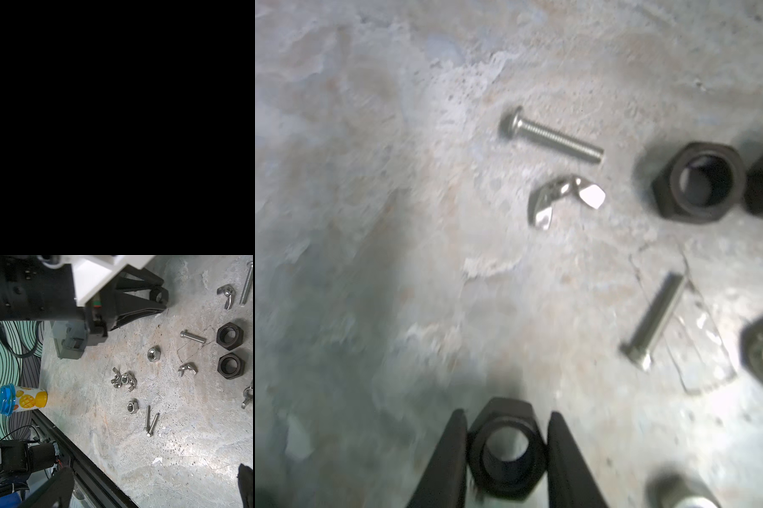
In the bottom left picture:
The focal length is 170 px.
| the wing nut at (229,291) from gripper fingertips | 18.8 cm |
